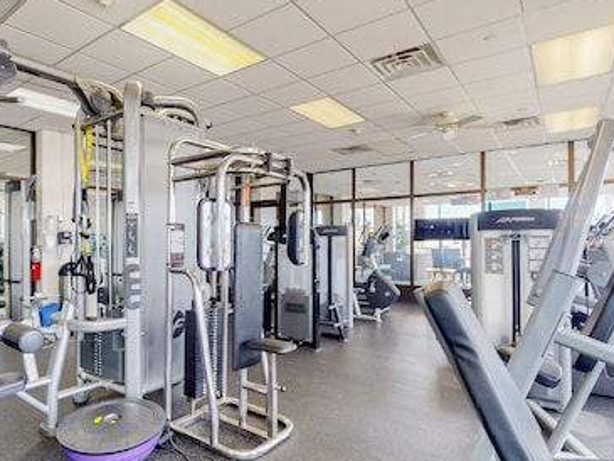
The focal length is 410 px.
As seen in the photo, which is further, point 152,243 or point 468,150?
point 468,150

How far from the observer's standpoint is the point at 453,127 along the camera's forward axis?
21.0 feet

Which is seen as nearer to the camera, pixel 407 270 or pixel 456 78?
pixel 456 78

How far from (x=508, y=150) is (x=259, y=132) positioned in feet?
16.1

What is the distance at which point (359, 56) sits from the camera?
415 centimetres

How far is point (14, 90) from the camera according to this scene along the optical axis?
4.15m

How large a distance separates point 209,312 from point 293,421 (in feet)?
3.60

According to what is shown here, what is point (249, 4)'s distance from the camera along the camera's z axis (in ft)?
10.1

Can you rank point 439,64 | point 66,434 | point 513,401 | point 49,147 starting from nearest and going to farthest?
point 513,401, point 66,434, point 439,64, point 49,147

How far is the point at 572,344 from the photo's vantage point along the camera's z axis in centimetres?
153

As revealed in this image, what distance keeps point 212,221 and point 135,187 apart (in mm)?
598

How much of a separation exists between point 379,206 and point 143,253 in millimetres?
7962

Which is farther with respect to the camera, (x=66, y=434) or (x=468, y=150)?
(x=468, y=150)

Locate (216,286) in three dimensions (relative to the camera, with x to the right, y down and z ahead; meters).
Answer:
(-0.70, 0.42, 2.97)

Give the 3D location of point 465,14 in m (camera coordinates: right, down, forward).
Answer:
(1.19, -1.71, 3.55)

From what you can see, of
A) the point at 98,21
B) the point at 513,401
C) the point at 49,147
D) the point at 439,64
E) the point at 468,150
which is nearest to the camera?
the point at 513,401

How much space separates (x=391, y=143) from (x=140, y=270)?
19.4 ft

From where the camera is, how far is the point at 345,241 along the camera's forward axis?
595 cm

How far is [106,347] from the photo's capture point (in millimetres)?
3001

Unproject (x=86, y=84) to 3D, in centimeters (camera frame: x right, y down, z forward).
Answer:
(-155, -102, 262)

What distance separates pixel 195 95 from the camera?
15.8 feet

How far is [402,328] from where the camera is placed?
6.64m

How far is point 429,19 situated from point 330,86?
1490 mm
